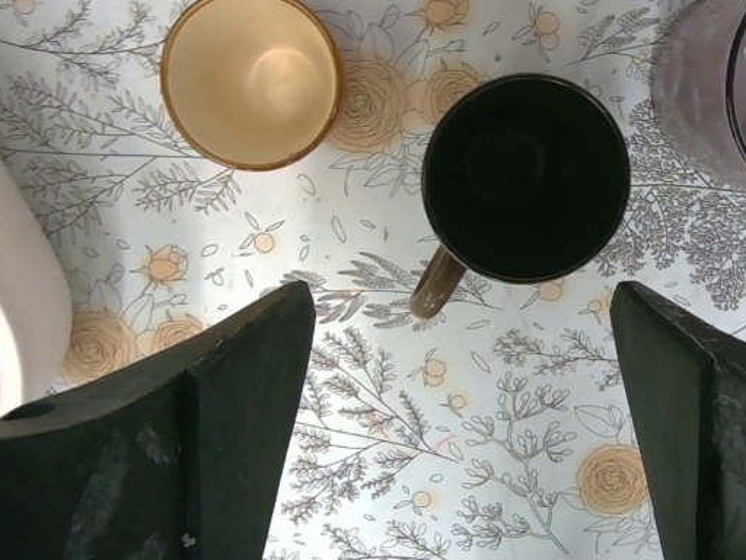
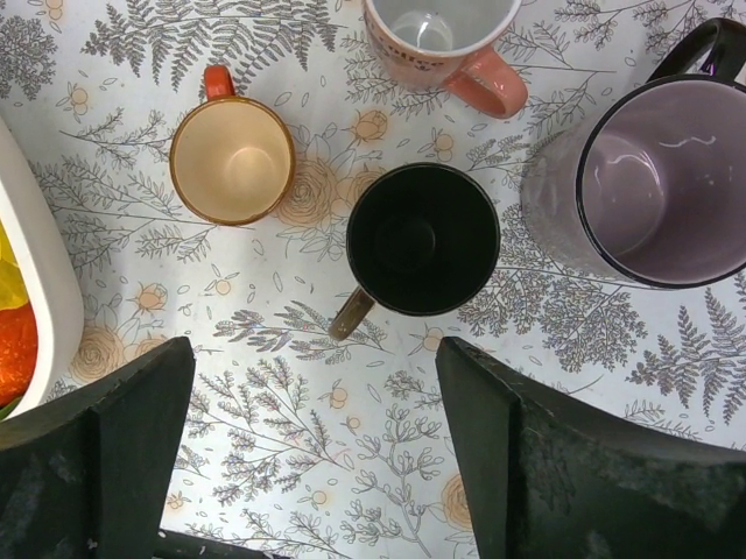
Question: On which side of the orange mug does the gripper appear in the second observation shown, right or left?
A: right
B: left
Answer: A

